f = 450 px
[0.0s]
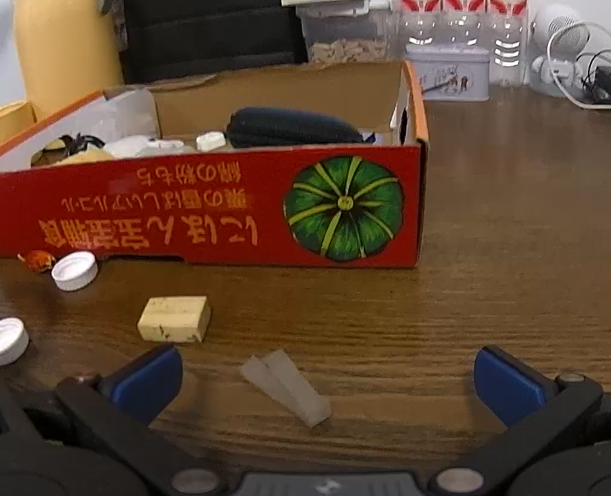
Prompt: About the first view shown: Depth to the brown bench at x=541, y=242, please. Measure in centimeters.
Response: It's roughly 24.4 cm from the lens.

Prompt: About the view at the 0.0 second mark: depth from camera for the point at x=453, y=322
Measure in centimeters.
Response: It's about 19.8 cm away.

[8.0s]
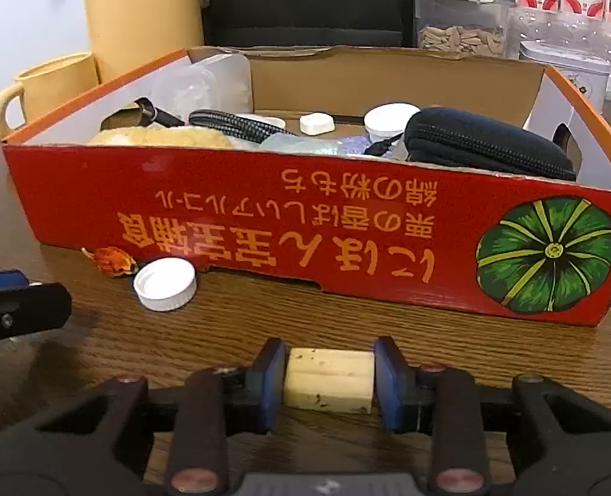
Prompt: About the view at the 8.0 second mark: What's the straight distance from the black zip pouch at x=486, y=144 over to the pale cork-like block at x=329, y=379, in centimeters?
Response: roughly 10.5 cm

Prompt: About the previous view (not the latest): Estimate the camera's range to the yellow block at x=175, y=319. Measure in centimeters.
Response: Maybe 20.2 cm.

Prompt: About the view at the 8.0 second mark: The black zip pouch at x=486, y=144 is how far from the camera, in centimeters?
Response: It's 15.8 cm away.

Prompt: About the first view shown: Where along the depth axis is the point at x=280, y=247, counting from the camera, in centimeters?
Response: The point at x=280, y=247 sits about 23.9 cm away.

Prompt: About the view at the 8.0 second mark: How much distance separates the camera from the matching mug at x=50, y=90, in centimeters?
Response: 39.8 cm from the camera.

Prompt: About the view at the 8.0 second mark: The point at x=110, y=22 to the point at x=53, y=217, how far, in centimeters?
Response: Around 29.9 cm.

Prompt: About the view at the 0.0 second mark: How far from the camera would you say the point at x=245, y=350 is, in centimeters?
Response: The depth is 19.7 cm.

